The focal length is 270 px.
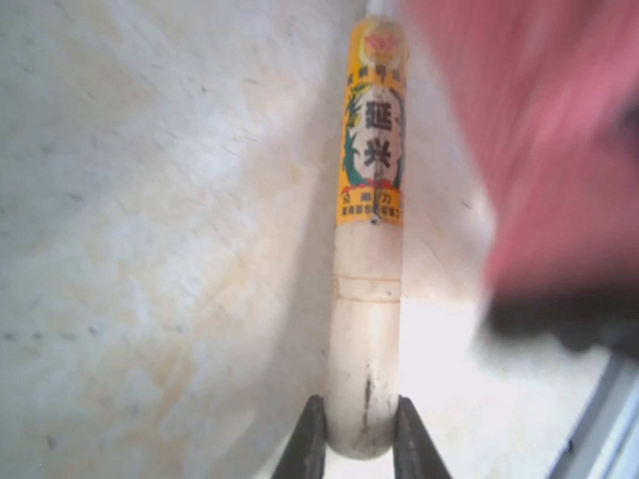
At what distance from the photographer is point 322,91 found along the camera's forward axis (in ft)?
0.347

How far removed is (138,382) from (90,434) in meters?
0.016

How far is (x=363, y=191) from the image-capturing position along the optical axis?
0.082 m

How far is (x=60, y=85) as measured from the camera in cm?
8.7

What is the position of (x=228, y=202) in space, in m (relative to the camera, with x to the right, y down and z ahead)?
(-0.030, -0.011, 0.097)

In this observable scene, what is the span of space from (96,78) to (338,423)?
0.118 m

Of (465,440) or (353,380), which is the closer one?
(353,380)

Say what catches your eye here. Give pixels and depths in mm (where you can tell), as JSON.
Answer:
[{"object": "sickle handle", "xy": [364, 331]}, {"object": "small sickle", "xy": [368, 257], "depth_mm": 79}]

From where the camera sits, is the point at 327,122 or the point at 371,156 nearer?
the point at 371,156

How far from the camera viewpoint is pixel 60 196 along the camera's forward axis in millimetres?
85

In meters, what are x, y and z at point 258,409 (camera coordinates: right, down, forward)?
(-0.021, 0.056, 0.095)

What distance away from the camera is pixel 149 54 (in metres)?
0.092

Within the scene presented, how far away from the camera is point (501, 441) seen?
4.79 inches

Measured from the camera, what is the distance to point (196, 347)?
9.2 cm

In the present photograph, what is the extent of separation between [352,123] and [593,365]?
19.6cm

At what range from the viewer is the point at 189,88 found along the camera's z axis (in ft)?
0.312
